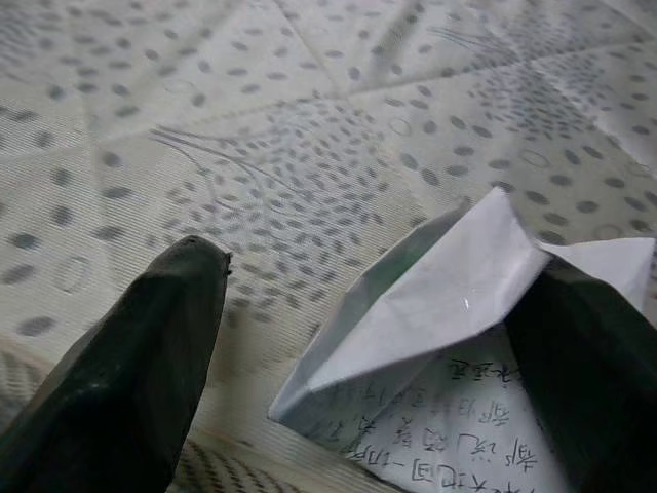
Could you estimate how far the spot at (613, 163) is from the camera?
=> 16.0cm or so.
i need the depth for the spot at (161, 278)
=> The spot at (161, 278) sits about 7.1cm away.
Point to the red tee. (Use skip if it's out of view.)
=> skip
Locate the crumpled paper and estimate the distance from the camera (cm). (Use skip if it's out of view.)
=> (452, 340), 7.2cm
